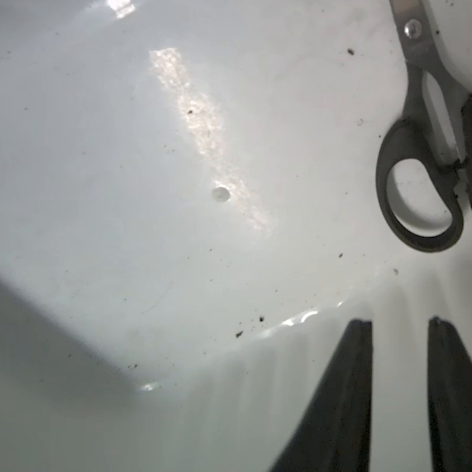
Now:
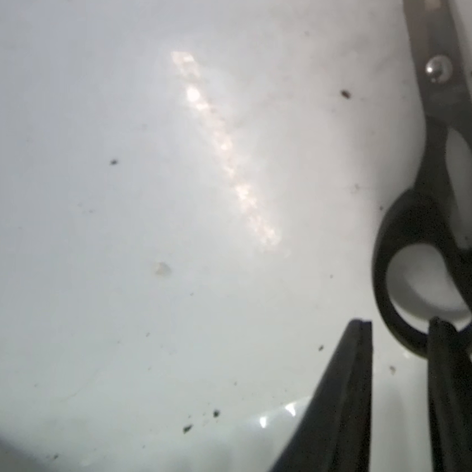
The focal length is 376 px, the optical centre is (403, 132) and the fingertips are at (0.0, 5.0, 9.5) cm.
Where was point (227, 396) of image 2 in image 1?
[269, 302]
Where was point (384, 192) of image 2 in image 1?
[381, 123]
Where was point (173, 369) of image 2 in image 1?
[229, 281]
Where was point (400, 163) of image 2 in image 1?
[391, 100]
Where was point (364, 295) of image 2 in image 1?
[372, 206]
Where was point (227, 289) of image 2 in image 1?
[268, 209]
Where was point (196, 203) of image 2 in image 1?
[245, 142]
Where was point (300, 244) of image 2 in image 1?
[322, 169]
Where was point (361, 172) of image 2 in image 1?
[363, 109]
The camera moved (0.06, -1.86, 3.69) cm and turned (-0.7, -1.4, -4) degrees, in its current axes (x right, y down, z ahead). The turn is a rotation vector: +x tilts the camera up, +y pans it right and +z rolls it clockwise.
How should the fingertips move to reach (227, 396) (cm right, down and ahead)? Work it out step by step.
Match in image 1: (269, 302)
Lens distortion: small
Without the rotation = (269, 302) rotated by (0.7, 1.4, 4) degrees = (269, 286)
Shift in y = 286 − 396 = -110 px
Pixels from centre = 286 − 132 = 154 px
Depth = (focal length × move down − pixels from centre × move ahead) ÷ shift = (376 × (-1.86) − 154 × 3.69) ÷ (-110) = (-699.36 − 568.26) ÷ (-110) = -1267.62 ÷ (-110) = 11.5 cm
Right of the camera ≈ -5.4 cm
Down from the camera ≈ 7.6 cm
From the fingertips = (right, down, depth) − fingertips = (-5.4, 7.6, 11.5) − (0.0, 5.0, 9.5) = (-5.4, 2.6, 2.0) cm
If I closed now, would that point be between the fingertips? no
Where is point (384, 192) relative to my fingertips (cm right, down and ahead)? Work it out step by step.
Match in image 1: (381, 123)
Lens distortion: small
Without the rotation = (381, 123) rotated by (0.7, 1.4, 4) degrees = (391, 117)
Shift in y = 117 − 192 = -75 px
Pixels from centre = 117 − 132 = -15 px
Depth = (focal length × move down − pixels from centre × move ahead) ÷ shift = (376 × (-1.86) − (-15) × 3.69) ÷ (-75) = (-699.36 − (-55.35)) ÷ (-75) = -644.01 ÷ (-75) = 8.6 cm
Right of the camera = (x − centre x) × depth ÷ focal length = (384 − 403) × 8.6 ÷ 376 = -0.4 cm
Down from the camera = (y − centre y) × depth ÷ focal length = (192 − 132) × 8.6 ÷ 376 = 1.4 cm
From the fingertips = (right, down, depth) − fingertips = (-0.4, 1.4, 8.6) − (0.0, 5.0, 9.5) = (-0.4, -3.6, -0.9) cm
If I closed now, would that point be between the fingertips? no
